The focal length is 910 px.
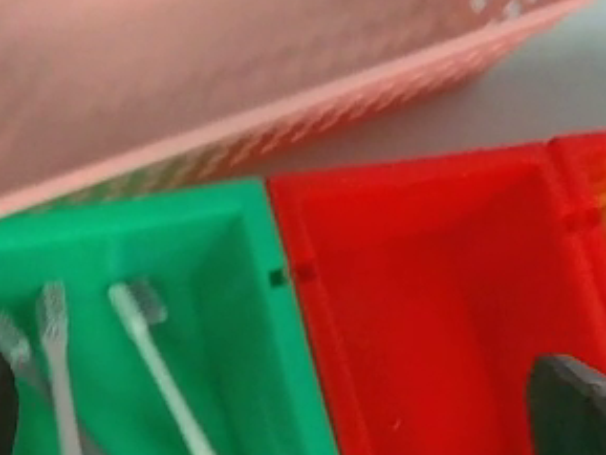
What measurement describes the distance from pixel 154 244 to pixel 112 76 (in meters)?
0.107

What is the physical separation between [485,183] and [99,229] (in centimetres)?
15.3

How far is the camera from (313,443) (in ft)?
0.915

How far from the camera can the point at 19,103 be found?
365mm

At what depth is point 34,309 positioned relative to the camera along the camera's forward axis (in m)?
0.326

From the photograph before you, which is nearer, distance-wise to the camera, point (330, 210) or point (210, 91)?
point (330, 210)

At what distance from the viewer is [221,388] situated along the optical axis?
1.125ft

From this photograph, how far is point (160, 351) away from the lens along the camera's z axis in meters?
0.344

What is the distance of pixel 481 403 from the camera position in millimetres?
389

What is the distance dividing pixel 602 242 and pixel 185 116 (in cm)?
17.7

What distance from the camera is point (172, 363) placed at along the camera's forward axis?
1.131 ft

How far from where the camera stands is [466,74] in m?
0.425

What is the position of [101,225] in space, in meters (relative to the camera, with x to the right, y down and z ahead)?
(-0.063, 0.000, 0.278)

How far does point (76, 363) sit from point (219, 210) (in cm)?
8.9

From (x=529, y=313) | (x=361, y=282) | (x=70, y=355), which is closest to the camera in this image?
(x=70, y=355)

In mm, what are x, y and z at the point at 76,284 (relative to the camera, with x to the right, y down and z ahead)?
(-83, 21, 326)

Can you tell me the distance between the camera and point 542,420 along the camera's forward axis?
142 mm

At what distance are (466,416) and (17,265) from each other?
0.659ft

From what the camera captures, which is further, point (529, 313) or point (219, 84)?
point (219, 84)

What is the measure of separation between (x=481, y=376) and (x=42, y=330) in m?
0.188

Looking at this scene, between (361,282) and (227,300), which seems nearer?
(227,300)

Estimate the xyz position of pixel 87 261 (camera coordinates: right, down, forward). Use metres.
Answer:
(-0.074, 0.012, 0.304)

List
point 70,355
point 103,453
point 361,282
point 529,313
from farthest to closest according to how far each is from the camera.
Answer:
point 361,282, point 529,313, point 70,355, point 103,453
